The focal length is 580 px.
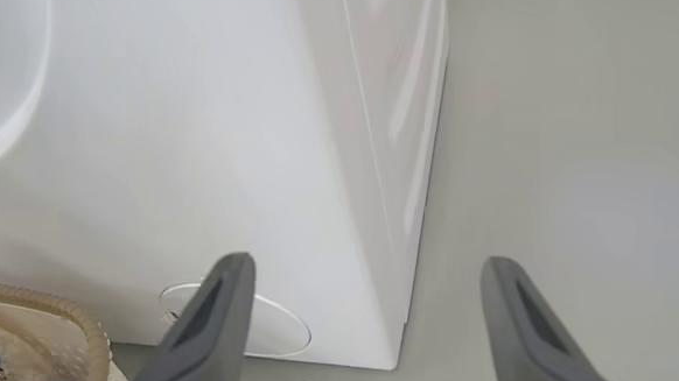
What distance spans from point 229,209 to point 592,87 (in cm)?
46.0

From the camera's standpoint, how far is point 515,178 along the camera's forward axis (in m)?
0.543

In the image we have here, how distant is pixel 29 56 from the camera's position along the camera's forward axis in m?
0.255

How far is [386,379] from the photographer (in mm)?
435

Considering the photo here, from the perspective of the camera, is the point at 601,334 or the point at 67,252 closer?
the point at 67,252

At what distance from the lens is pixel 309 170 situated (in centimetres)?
25.6

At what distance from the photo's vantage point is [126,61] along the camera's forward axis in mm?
228

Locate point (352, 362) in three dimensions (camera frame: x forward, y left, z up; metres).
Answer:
(0.417, -0.009, -0.122)

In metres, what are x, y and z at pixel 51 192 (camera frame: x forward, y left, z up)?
(0.317, 0.156, -0.001)

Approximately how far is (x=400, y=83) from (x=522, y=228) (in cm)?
20.7

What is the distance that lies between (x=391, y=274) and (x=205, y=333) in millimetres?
286

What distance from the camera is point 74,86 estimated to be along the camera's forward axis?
0.810 feet

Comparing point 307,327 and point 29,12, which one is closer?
point 29,12

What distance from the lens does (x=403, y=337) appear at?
17.84 inches

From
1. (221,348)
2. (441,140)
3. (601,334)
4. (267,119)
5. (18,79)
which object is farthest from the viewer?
(441,140)

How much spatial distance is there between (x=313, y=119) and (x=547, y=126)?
0.414m

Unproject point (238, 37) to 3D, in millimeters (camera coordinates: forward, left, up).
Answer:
(207, 36, 55)

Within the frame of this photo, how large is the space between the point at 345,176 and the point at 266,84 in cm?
6.0

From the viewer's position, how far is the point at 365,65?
26.1 cm

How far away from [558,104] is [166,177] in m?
0.449

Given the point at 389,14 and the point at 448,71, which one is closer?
the point at 389,14

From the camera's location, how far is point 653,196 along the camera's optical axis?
1.636 ft

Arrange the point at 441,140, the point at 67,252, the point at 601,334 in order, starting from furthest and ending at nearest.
1. the point at 441,140
2. the point at 601,334
3. the point at 67,252
